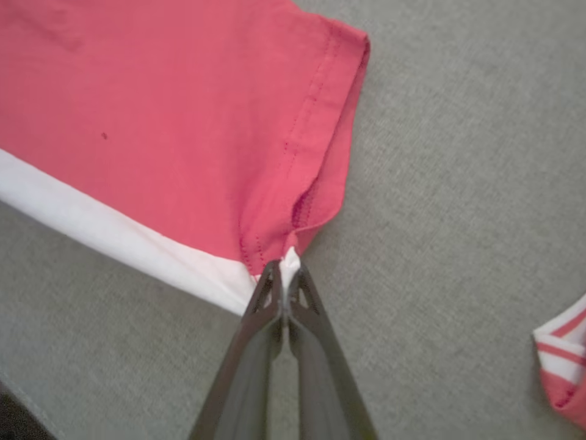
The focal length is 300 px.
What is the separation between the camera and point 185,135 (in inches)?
6.10

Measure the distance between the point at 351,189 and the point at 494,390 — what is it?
11.1cm

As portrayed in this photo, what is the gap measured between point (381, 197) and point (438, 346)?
2.86 inches

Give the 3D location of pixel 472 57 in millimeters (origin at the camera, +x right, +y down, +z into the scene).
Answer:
(98, -88, 172)

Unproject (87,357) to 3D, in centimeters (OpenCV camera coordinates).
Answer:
(-9.6, 6.4, 13.2)

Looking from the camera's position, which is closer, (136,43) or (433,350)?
(433,350)

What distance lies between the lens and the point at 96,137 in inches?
6.22

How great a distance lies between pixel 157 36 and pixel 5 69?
0.092 m

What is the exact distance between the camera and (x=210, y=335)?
0.438ft

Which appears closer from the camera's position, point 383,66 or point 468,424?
point 468,424

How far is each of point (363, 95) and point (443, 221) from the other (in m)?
0.074

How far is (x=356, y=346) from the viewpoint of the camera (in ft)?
0.432

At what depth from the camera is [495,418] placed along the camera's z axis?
129 mm

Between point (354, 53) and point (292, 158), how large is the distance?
0.207ft

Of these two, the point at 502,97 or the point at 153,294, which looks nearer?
the point at 153,294

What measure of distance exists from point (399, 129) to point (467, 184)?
0.140 ft

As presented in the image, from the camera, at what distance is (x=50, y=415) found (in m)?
0.126

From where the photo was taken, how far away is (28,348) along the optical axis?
132 millimetres

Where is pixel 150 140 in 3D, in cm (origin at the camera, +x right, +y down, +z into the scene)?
(-7.3, -4.1, 15.7)

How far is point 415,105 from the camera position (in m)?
0.160

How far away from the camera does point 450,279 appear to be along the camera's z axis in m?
0.140
